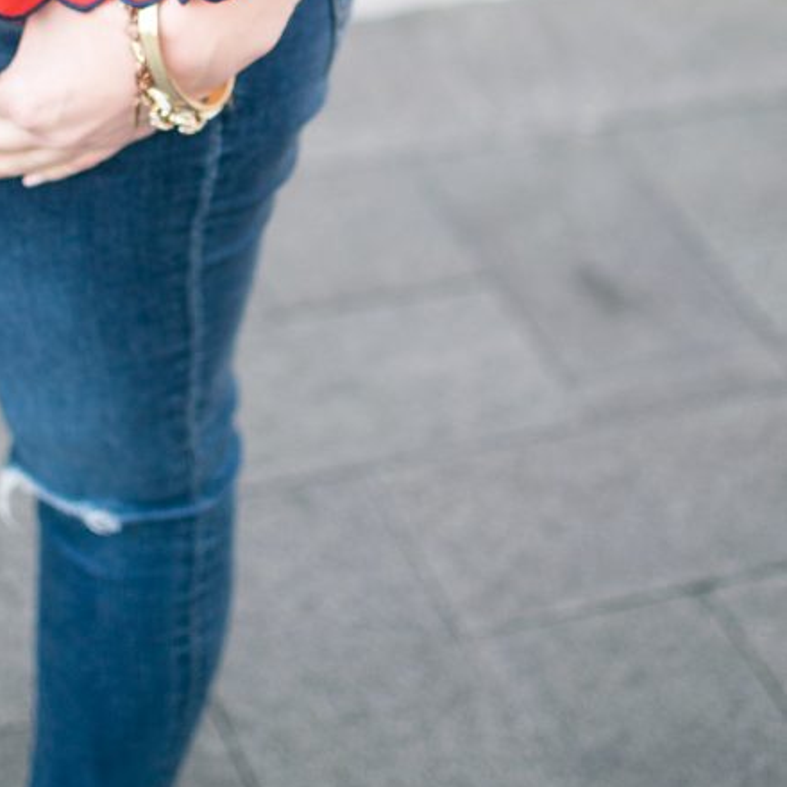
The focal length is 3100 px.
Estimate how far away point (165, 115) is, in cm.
141.4
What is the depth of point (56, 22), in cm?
140.7
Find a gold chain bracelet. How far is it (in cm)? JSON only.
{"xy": [161, 81], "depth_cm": 139.9}
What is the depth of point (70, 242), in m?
1.478
